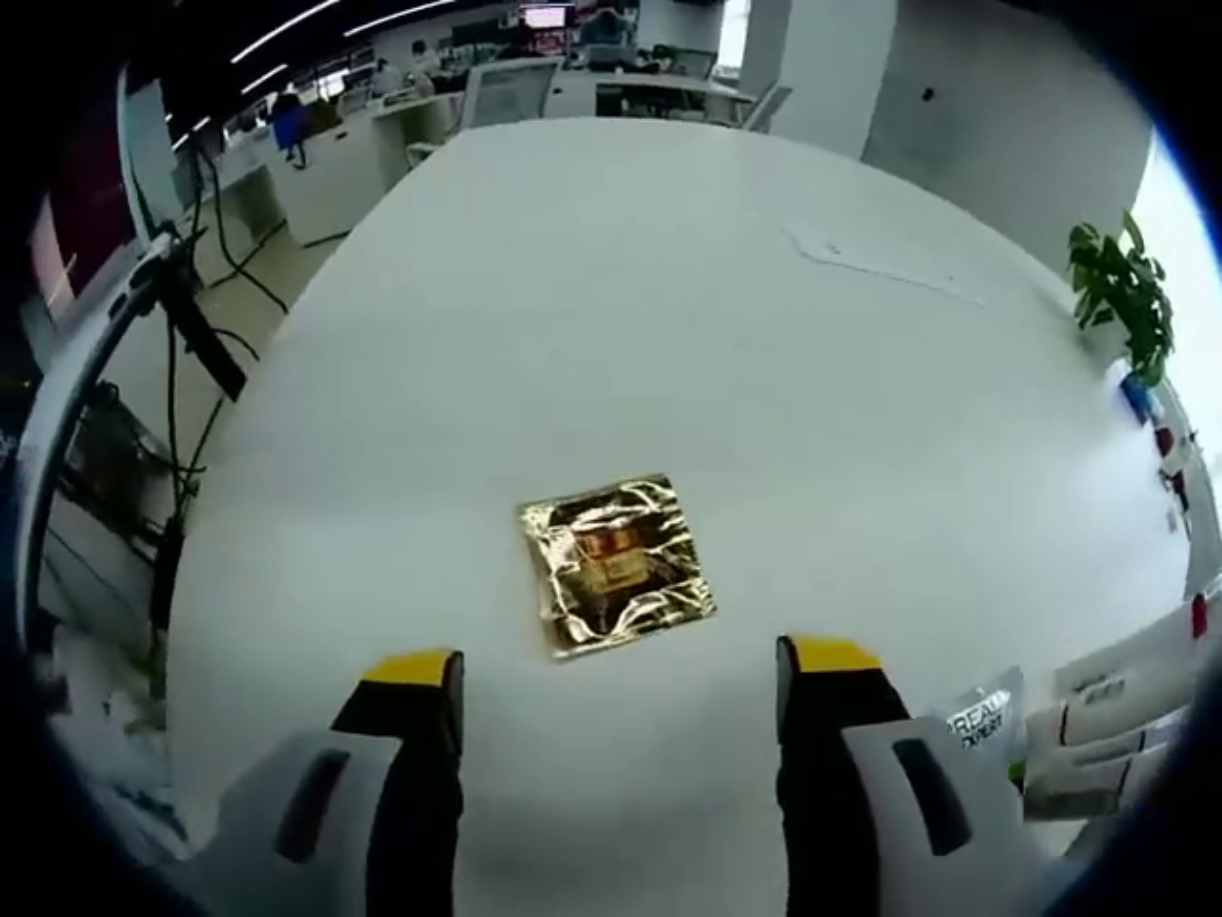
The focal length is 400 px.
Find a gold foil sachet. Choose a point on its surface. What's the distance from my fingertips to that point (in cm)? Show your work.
Where the fingertips would meet: at (611, 614), depth ≈ 12.4 cm
Gold foil sachet: at (613, 549), depth ≈ 15.5 cm
Forward = object depth − fingertip depth = 15.5 − 12.4 = 3.1 cm
Right of the fingertips ≈ 0.1 cm
Down from the fingertips ≈ -1.5 cm
Straight-line distance = √(forward² + right² + down²) = √(3.1² + 0.1² + (-1.5)²) = 3.4 cm
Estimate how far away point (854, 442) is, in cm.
18.8
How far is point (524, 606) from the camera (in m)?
0.142
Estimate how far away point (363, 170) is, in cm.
143.9
